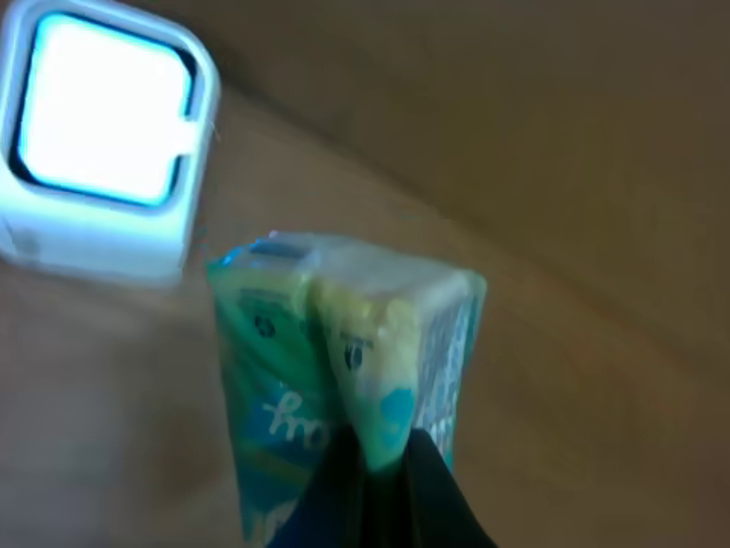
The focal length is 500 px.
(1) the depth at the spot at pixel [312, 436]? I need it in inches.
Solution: Approximately 3.9 in
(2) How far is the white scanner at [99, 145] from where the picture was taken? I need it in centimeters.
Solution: Approximately 23.9 cm
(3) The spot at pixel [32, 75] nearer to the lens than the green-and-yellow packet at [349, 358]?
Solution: Nope
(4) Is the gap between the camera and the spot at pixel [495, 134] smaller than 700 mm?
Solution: Yep
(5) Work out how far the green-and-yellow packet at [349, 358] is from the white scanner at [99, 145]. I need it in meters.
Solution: Approximately 0.210 m
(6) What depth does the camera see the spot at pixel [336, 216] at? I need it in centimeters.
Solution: Approximately 35.1 cm
